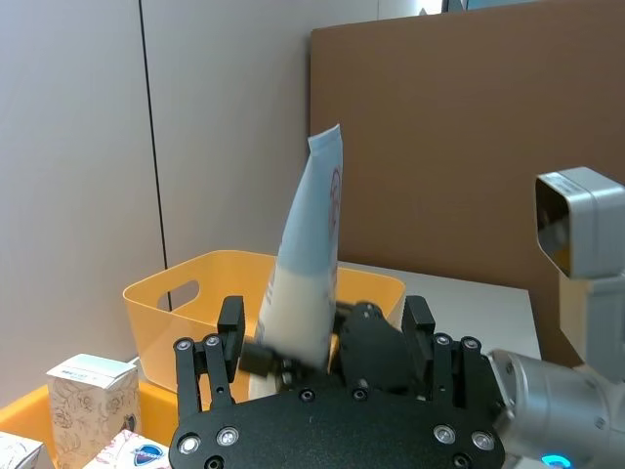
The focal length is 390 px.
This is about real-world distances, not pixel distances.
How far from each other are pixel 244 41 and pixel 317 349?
59.8cm

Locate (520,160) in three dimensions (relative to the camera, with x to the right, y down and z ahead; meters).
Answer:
(0.383, -0.138, 0.698)

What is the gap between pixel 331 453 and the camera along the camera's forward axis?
0.116 m

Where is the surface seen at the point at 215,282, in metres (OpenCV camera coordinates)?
(-0.148, 0.072, 0.593)

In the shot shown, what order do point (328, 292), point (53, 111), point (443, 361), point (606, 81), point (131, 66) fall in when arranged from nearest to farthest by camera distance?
point (443, 361) → point (328, 292) → point (53, 111) → point (131, 66) → point (606, 81)

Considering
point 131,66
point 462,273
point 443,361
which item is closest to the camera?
point 443,361

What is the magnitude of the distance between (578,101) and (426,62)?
10.51 inches

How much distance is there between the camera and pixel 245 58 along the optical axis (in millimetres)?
652

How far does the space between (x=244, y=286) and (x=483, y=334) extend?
38.8 cm

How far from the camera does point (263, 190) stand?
760 mm

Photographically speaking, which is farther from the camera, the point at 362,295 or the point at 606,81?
the point at 606,81

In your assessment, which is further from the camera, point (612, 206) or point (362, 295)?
point (362, 295)

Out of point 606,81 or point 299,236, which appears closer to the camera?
point 299,236

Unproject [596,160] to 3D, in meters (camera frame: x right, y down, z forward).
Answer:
(0.484, -0.128, 0.646)

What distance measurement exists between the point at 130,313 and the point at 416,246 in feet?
1.946

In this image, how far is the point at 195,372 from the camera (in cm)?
15.3

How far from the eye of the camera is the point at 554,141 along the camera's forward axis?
0.667 m

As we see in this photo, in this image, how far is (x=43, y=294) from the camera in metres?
0.399

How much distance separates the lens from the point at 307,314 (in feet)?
0.628

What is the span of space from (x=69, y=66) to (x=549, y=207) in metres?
0.451

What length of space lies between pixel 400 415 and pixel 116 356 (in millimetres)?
473

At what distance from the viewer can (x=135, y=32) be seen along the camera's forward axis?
458mm

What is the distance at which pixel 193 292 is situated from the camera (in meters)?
0.608
